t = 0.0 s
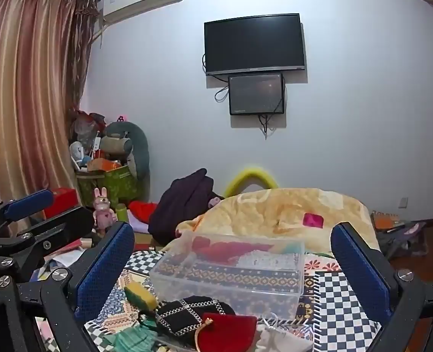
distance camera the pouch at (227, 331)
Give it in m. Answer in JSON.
{"value_m": 0.257}
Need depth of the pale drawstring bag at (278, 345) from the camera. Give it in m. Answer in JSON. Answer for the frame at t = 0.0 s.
{"value_m": 0.246}
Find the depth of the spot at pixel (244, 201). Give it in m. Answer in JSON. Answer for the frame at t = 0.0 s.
{"value_m": 1.040}
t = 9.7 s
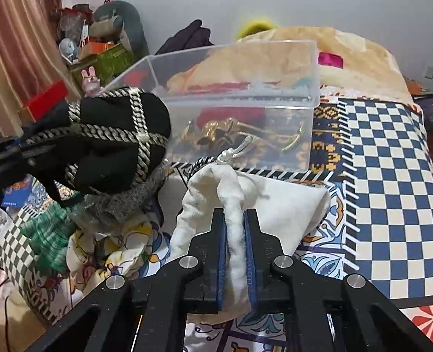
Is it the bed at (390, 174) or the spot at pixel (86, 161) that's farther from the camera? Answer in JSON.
{"value": "bed at (390, 174)"}
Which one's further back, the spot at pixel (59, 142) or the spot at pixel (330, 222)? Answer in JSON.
{"value": "spot at pixel (330, 222)"}
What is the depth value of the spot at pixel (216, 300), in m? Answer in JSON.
{"value_m": 0.069}
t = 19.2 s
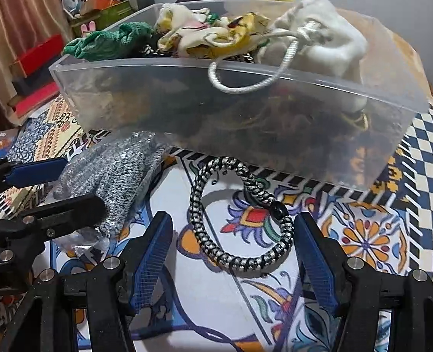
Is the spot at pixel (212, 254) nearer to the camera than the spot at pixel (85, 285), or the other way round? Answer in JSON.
{"value": "spot at pixel (85, 285)"}
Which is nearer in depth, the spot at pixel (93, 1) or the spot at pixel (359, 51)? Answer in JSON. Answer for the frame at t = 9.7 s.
{"value": "spot at pixel (359, 51)"}
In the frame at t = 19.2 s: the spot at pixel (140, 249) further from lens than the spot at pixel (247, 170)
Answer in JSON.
{"value": false}
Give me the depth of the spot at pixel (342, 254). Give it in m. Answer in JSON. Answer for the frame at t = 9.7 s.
{"value_m": 0.141}
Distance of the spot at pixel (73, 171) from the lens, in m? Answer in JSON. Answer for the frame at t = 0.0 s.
{"value_m": 1.739}
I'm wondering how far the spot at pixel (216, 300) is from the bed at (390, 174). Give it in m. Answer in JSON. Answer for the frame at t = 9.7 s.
{"value_m": 0.190}
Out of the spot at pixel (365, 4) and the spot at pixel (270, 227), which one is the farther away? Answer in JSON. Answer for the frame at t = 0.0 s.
{"value": "spot at pixel (365, 4)"}
